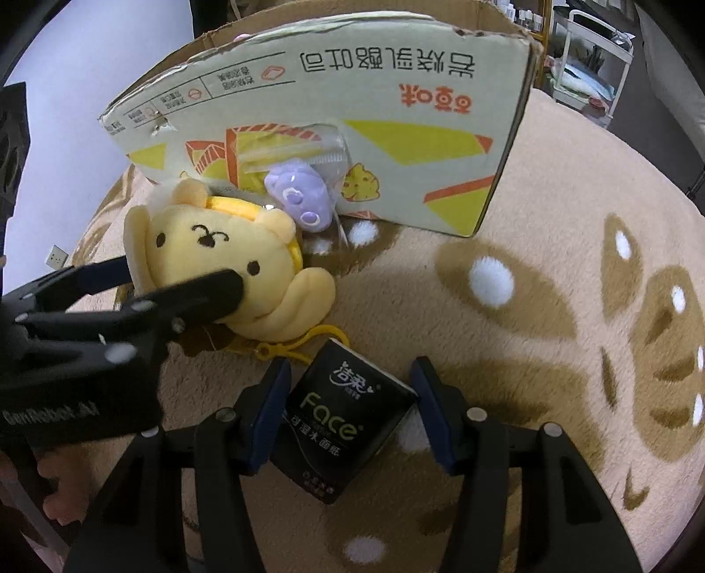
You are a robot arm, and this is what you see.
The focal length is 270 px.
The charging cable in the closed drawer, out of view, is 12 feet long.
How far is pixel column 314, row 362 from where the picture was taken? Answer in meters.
0.107
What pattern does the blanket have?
It has brown shapes with white spots on a beige background.
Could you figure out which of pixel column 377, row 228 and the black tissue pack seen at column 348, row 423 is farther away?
pixel column 377, row 228
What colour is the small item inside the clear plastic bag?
Light purple
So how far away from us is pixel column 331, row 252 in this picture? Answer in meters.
0.153
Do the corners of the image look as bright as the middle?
No, some of the corners are noticeably darker than the middle.
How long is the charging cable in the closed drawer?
The charging cable is 12 feet long.
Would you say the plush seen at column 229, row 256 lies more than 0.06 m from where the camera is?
Yes
